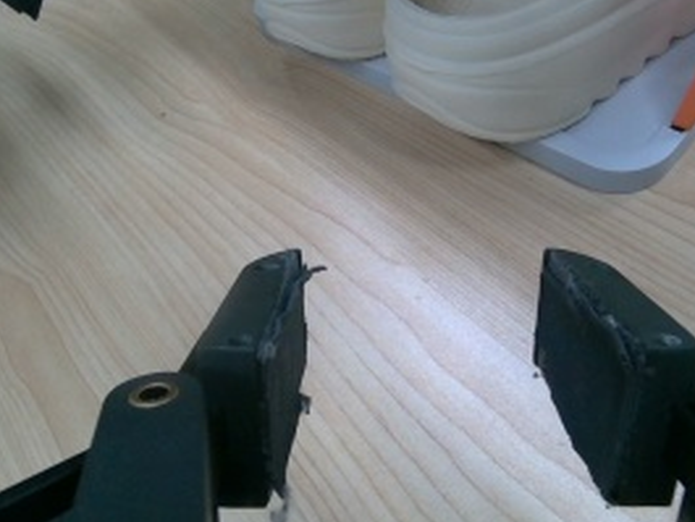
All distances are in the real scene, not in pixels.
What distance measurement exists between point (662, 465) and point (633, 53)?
0.186 metres

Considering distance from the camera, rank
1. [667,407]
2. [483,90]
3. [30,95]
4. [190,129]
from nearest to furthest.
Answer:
[667,407]
[483,90]
[190,129]
[30,95]

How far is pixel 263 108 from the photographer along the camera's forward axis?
0.958 feet

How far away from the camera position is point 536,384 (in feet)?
0.600

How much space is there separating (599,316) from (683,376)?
0.043ft

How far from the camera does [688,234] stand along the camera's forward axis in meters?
0.195

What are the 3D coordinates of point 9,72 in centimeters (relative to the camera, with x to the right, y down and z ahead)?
(-21.9, -12.3, 38.0)

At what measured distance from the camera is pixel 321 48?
265 millimetres

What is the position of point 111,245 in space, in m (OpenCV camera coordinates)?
(-0.109, -0.007, 0.269)

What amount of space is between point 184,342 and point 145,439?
171 millimetres

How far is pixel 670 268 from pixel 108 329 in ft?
0.717

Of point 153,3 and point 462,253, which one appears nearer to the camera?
point 462,253

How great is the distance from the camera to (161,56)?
13.49 inches

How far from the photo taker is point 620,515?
0.156 metres

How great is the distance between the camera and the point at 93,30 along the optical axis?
14.99 inches

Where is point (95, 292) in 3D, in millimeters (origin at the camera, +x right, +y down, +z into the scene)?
(-110, 14, 256)

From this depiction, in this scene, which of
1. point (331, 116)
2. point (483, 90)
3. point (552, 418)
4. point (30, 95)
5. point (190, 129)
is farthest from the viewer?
point (30, 95)

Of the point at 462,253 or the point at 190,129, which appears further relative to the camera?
the point at 190,129

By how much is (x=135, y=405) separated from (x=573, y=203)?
7.41 inches

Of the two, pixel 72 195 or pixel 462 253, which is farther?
pixel 72 195

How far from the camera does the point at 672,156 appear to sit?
0.204 meters

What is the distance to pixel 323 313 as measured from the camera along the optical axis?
0.717 ft

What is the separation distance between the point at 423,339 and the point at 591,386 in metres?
0.122
